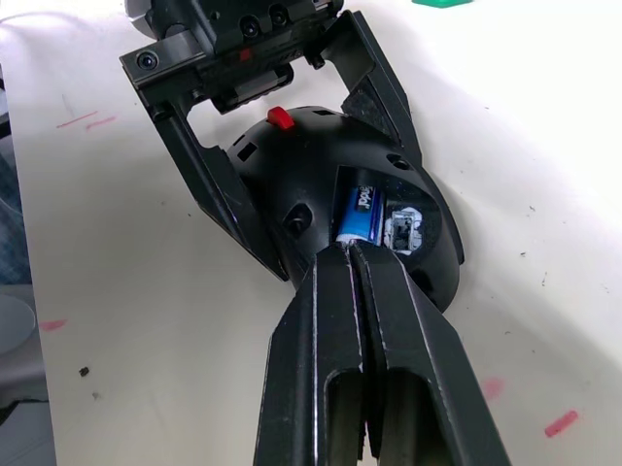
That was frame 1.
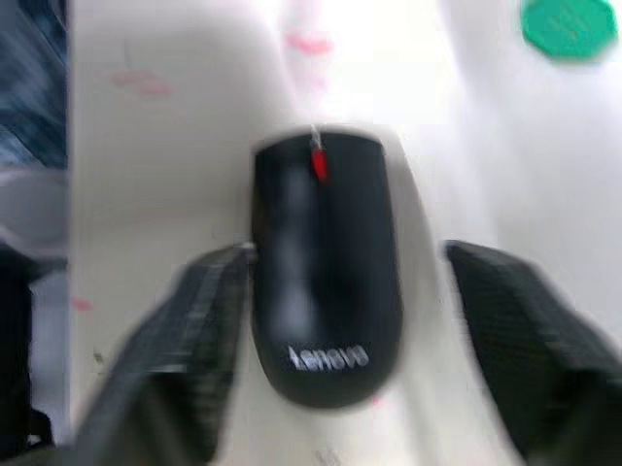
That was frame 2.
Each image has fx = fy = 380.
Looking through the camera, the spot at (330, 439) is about 15.5 cm away.
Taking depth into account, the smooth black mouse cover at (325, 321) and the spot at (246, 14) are 18.1 cm apart.
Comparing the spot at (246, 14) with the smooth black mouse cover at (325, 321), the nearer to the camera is the smooth black mouse cover at (325, 321).
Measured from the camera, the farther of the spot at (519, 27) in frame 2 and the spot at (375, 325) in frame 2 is the spot at (519, 27) in frame 2.
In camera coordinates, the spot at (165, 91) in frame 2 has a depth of 20.4 cm.
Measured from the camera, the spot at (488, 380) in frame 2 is 8.0 cm away.
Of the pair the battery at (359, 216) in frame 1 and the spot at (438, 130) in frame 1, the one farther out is the spot at (438, 130) in frame 1.
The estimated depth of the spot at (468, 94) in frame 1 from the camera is 19.6 cm.
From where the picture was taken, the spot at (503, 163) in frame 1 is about 17.0 cm away.
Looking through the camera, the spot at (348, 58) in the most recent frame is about 20.6 cm away.
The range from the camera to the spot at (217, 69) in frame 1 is 13.5 cm.
